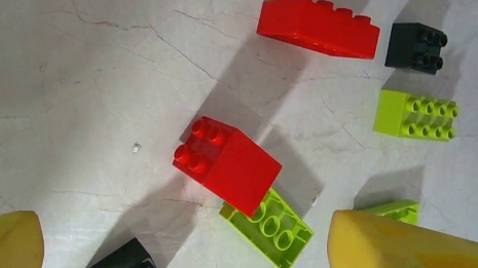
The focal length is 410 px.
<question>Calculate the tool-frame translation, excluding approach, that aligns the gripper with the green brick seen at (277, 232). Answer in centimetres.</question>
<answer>right by 6 centimetres; down by 11 centimetres</answer>
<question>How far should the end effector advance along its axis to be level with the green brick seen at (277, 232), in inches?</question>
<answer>4 inches</answer>
